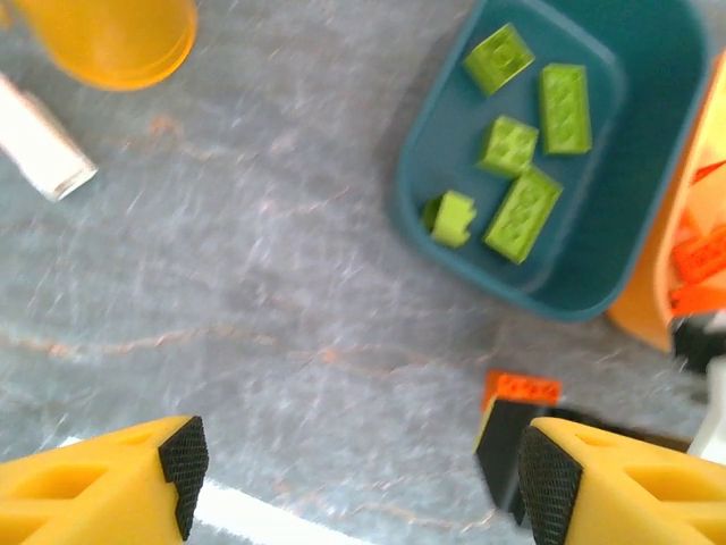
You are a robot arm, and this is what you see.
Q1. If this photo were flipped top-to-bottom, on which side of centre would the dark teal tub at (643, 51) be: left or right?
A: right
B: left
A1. A

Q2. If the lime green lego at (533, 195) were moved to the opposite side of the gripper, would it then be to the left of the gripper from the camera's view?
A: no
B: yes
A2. B

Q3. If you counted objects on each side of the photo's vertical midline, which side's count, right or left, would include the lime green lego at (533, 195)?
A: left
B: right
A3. B

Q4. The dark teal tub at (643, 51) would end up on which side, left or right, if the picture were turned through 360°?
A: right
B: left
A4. A

